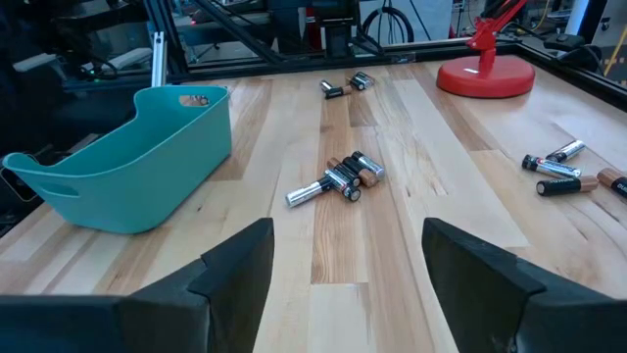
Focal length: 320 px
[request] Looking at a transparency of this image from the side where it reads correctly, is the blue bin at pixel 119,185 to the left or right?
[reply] left
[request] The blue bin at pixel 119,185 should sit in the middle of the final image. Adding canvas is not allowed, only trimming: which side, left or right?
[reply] right
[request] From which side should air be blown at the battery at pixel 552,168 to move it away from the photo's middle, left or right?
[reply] left
